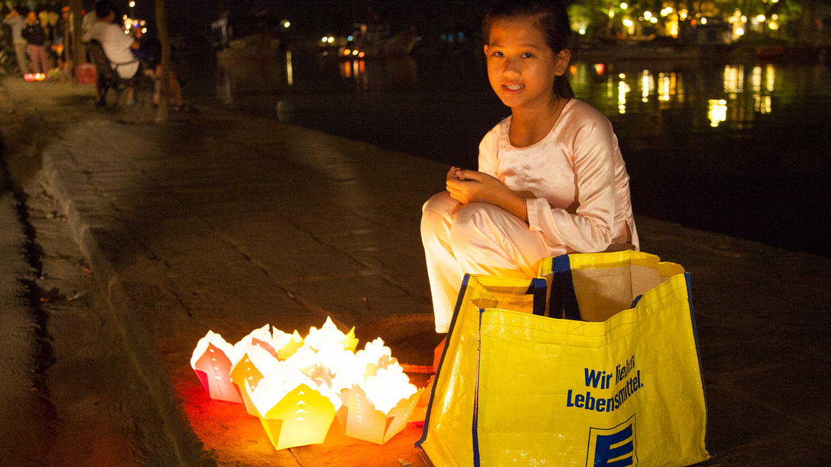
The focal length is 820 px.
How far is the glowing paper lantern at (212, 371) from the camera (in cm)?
273.4
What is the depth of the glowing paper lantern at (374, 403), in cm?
243.6
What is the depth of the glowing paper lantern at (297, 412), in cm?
239.6
